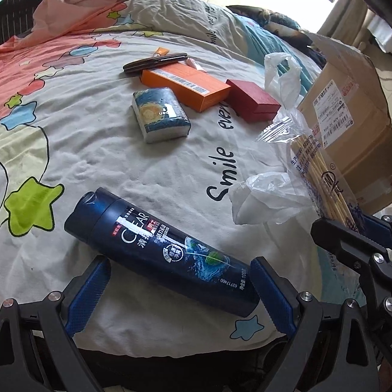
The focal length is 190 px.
<question>Now find how far the dark slim case at 154,62 is from the soft tissue pack at 161,113.</question>
<answer>About 10.7 cm</answer>
<question>Which has the larger depth value, the red lidded box at 252,99 or the shampoo bottle at 156,247?</question>
<answer>The red lidded box</answer>
<question>What depth does the camera see the dark slim case at 154,62 at?</question>
<answer>About 19.6 cm</answer>
<question>For this photo, is the soft tissue pack at 161,113 or the flat orange box at 187,83 closer to the camera?</question>
<answer>The soft tissue pack</answer>
<question>What's the straight distance from the shampoo bottle at 156,247 over to the red lidded box at 252,99?</question>
<answer>About 22.2 cm</answer>
<question>What's the z-distance of the spot at 195,279 from the camera?</question>
<answer>About 10.1 cm</answer>
